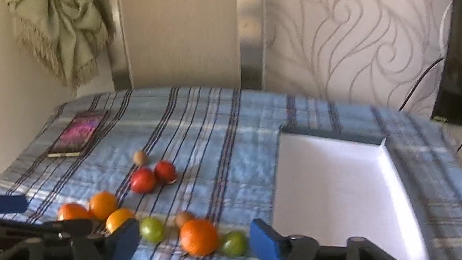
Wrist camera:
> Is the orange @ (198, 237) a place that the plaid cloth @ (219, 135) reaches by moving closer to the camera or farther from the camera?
closer
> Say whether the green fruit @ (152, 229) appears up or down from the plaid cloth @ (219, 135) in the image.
down
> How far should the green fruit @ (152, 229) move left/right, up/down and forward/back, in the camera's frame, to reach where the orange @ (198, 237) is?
4.7 centimeters right / 0.1 centimeters down / 2.4 centimeters back
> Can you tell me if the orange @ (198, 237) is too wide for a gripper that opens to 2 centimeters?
yes
